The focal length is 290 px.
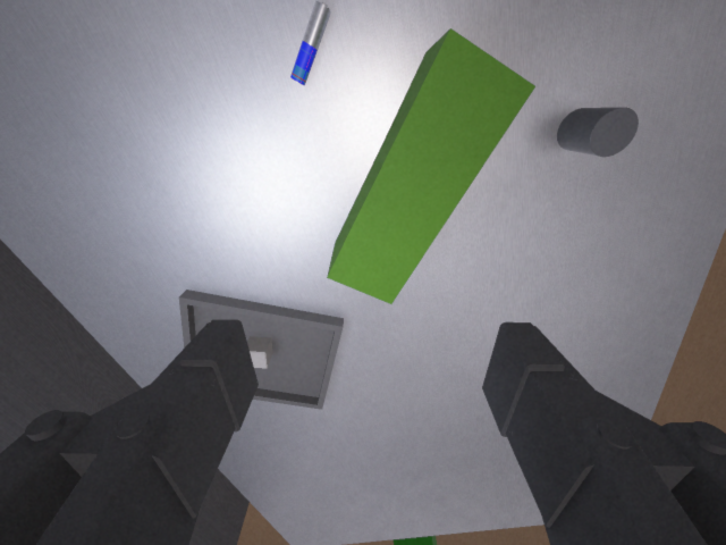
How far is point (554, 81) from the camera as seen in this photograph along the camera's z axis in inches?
7.78

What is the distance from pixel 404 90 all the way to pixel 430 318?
0.207 m

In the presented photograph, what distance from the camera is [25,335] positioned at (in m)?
0.373

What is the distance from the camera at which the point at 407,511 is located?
51.8 cm

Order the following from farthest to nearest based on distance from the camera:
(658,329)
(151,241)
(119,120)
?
(658,329) → (151,241) → (119,120)

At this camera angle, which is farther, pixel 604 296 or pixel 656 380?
pixel 656 380

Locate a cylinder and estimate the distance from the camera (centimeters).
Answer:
(598, 131), 18.0 centimeters

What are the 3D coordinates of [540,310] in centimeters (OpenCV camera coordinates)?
(18.3, 3.9, 29.4)

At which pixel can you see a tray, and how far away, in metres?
(289, 344), 0.315 metres

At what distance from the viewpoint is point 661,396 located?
1749 mm

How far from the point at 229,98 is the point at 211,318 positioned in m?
0.206

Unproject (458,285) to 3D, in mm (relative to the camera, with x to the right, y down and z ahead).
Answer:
(94, 13, 280)

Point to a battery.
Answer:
[311, 42]

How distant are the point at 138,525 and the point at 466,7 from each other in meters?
0.264

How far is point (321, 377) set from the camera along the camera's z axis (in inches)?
13.41

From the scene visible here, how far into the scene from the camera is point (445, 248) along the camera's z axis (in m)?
0.260

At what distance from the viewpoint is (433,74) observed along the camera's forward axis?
14.4 cm

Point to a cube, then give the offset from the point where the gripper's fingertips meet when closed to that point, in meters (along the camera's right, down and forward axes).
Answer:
[260,351], offset (-0.106, 0.057, 0.211)

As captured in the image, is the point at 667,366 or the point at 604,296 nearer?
the point at 604,296

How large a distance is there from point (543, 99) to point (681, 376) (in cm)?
237.1

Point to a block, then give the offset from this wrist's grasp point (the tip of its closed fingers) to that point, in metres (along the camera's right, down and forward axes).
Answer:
(425,164), offset (0.035, -0.086, 0.085)

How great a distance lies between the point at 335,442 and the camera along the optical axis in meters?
0.412
